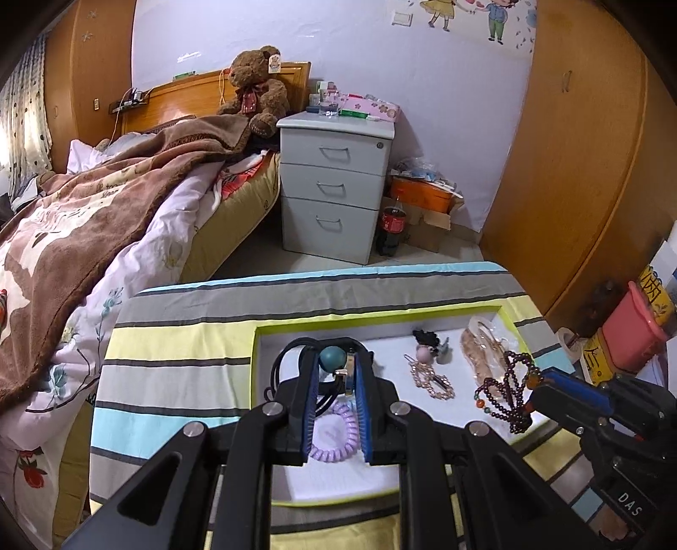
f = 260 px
Can you tell how far the spot at (475, 279) is from the camera in millimeters? Leave out the unit. 345
Order the spot at (233, 329) and the spot at (477, 422) by distance to the camera: which is closest? spot at (477, 422)
Depth reading at the spot at (306, 97) in millimeters? Leave out the unit. 968
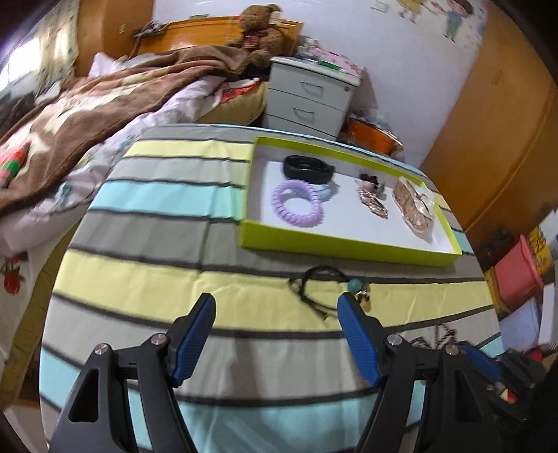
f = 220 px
Can you tell how far the spot at (337, 225) is from the camera in millimeters? Leave out the unit. 221
Order the spot at (258, 268) and the spot at (284, 216) by distance to the camera: which is closest? spot at (258, 268)
Depth reading at the spot at (341, 417) in millimeters? Leave out the unit. 112
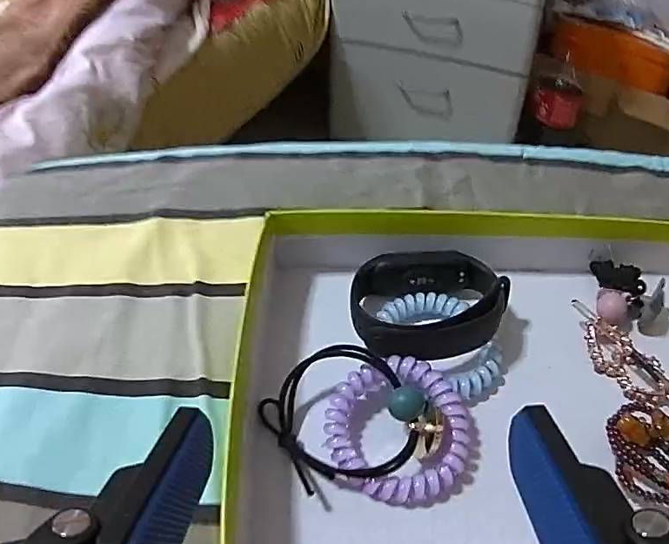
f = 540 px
Can you tell how far the spot at (534, 303) is from the camera in millimeters? Leave out the unit. 232
Order the spot at (227, 40) and the spot at (357, 116) by distance to the camera: which is closest? spot at (227, 40)
Depth reading at the spot at (227, 176) in millimeters? Leave out the unit. 295
